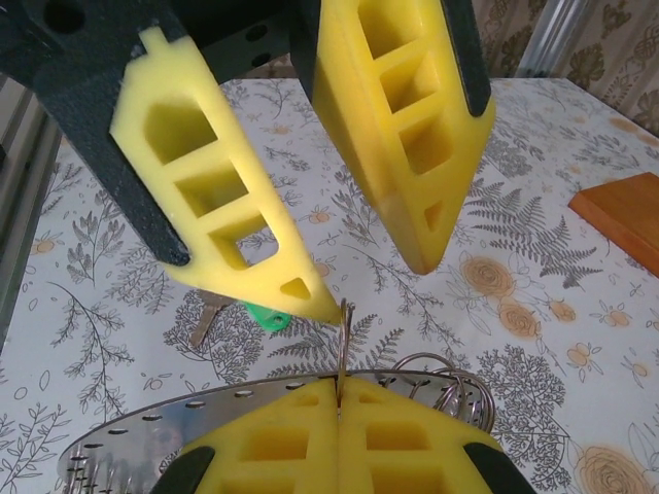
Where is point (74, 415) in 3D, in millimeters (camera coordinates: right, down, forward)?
(-133, 87, 204)

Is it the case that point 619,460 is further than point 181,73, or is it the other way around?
point 619,460

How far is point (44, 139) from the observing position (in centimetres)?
37.7

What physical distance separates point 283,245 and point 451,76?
4.7 centimetres

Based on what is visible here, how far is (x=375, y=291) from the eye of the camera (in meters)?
0.29

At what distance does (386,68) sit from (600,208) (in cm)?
37.3

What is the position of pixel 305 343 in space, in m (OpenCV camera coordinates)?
(-0.017, 0.060, 0.251)

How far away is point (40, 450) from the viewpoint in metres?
0.19

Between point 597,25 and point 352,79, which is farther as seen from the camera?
point 597,25

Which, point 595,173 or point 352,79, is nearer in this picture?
point 352,79

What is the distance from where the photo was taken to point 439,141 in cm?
8.7

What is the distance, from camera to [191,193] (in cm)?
7.6

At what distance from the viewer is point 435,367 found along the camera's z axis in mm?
249

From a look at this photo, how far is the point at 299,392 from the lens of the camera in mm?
82

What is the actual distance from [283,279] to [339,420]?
0.093ft

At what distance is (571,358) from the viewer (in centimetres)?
26.6

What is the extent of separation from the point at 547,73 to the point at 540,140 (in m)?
0.30

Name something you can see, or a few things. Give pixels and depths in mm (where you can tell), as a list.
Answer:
- floral table (93, 237): 290 mm
- green-headed key (270, 317)
- keyring (344, 345)
